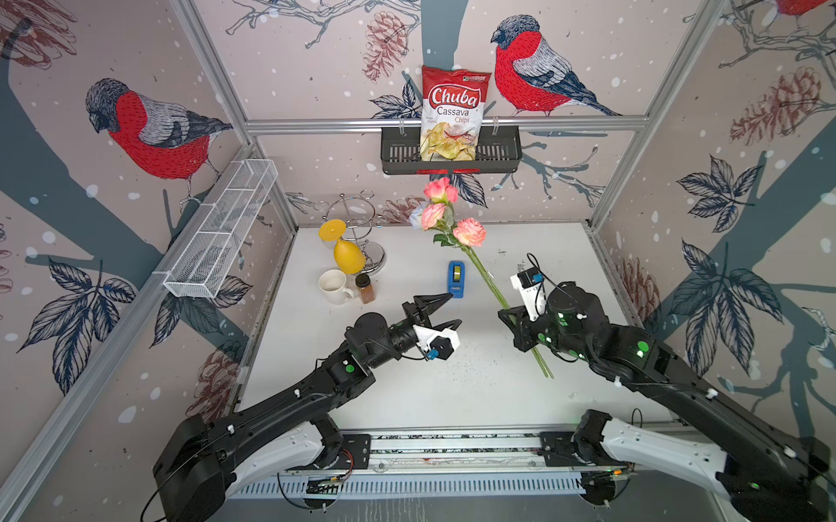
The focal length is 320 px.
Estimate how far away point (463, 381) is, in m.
0.858
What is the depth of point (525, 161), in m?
1.081
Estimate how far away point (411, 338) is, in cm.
60.8
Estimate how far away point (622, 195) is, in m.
1.130
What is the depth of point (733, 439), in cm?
41.0
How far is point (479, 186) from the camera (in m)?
1.162
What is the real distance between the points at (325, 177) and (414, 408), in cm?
78.7
